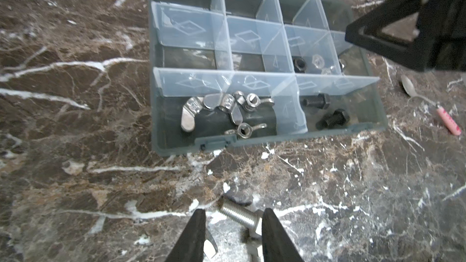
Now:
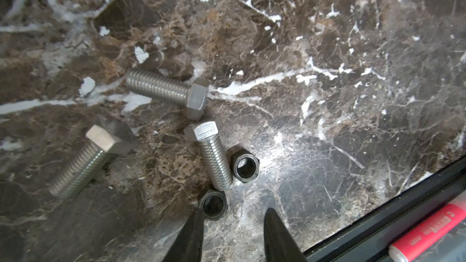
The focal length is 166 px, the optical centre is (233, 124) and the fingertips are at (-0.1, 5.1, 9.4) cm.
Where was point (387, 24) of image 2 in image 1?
[366, 178]
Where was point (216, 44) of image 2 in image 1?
[267, 183]
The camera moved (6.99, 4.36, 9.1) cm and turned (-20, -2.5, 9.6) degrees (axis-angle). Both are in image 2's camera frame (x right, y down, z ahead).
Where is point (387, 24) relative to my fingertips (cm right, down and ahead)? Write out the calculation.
Match in image 1: (366, 178)
Lens distortion: small, but non-square pixels can throw off triangulation
Depth ~ 16.4 cm
Right of the camera ~ 15.3 cm
Down from the camera ~ -9.3 cm
Offset = (right, down, depth) - fingertips = (15.3, -9.3, 16.4) - (-0.1, 5.1, 9.4) = (15.4, -14.4, 7.0) cm
Between the fingers? no
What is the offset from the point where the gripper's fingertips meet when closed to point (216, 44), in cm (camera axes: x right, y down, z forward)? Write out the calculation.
Match in image 1: (267, 183)
Lens distortion: small, but non-square pixels can throw off triangulation
Depth ~ 12.6 cm
Right of the camera ~ -1.3 cm
Down from the camera ~ -5.7 cm
Offset = (right, down, depth) - fingertips = (-1.3, -5.7, 12.6) - (-0.1, 5.1, 9.4) = (-1.2, -10.8, 3.2) cm
Between the fingers? no
